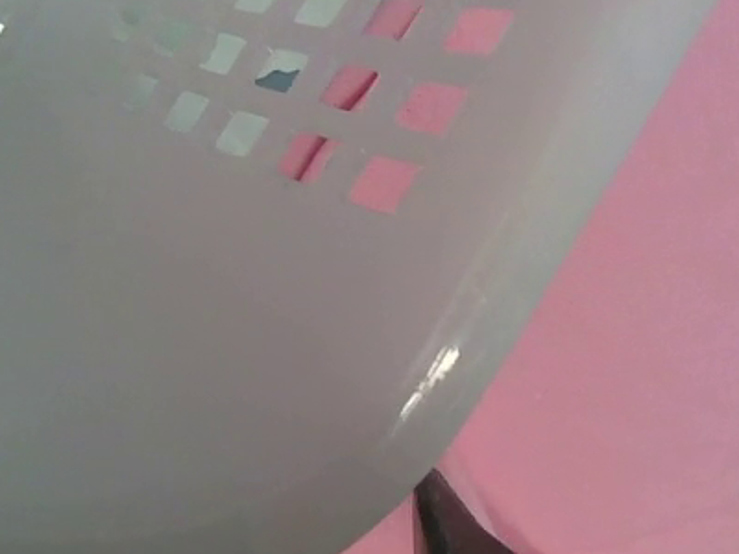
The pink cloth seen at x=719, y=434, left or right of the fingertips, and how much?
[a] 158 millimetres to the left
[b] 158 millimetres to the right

[b]

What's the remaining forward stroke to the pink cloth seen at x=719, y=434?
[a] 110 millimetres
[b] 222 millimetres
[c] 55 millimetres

[a]

